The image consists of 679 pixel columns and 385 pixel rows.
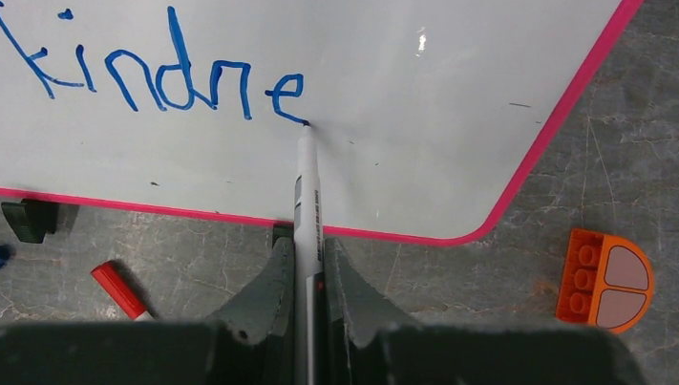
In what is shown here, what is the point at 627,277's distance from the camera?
262 millimetres

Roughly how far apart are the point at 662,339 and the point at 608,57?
0.201 metres

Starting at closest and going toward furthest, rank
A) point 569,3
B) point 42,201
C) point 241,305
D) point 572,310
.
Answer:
point 241,305, point 569,3, point 42,201, point 572,310

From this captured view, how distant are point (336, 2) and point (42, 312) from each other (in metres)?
0.265

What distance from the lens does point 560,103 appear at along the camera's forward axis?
0.563ft

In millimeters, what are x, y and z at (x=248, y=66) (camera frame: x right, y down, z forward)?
(-37, -51, 165)

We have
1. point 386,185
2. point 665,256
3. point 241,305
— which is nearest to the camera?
point 241,305

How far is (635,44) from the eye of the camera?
0.289 meters

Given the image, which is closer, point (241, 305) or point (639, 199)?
point (241, 305)

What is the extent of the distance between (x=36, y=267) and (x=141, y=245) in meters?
0.069

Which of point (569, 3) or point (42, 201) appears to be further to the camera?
point (42, 201)

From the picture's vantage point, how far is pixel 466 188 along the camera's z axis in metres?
0.209

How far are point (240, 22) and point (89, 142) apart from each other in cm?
10.8

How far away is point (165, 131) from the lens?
0.192m

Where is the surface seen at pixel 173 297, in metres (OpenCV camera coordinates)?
(-0.109, 0.069, 0.264)

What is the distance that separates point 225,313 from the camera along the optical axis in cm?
7.4

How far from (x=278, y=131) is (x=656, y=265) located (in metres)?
0.284

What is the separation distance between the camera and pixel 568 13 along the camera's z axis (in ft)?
0.478

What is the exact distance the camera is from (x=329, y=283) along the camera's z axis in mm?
93

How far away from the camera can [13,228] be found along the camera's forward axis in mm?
227

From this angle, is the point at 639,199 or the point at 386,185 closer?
the point at 386,185

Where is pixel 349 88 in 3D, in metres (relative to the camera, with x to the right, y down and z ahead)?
(0.004, -0.043, 0.171)
